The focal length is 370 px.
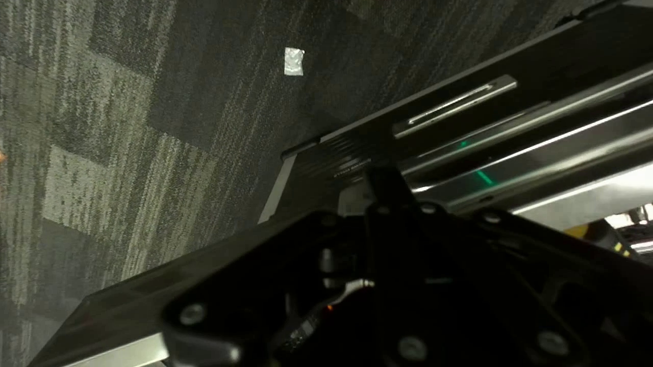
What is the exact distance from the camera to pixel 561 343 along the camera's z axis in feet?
0.225
